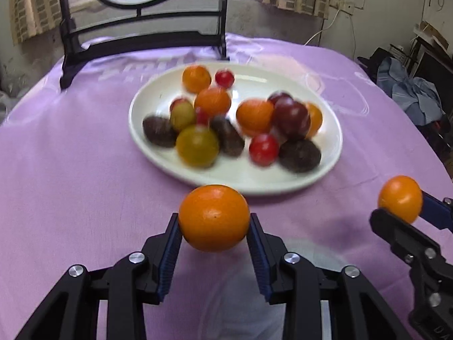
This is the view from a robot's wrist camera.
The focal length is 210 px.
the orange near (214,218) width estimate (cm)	3.7
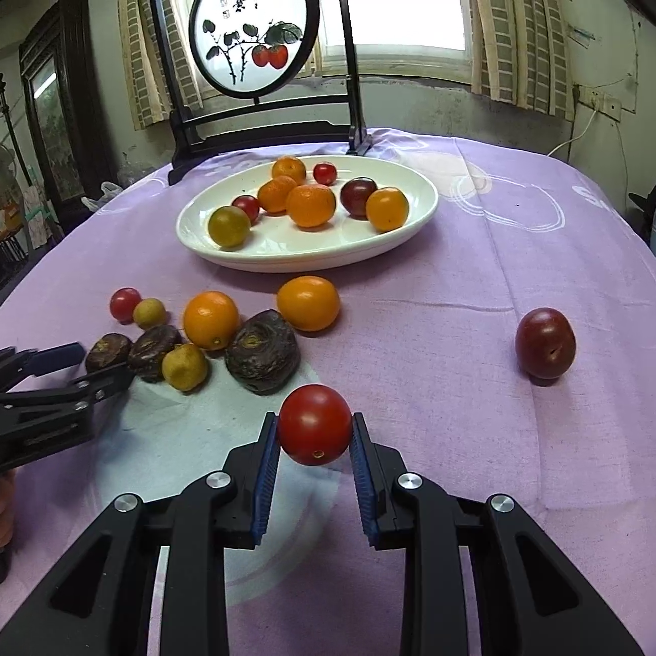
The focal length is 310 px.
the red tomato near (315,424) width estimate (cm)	2.7
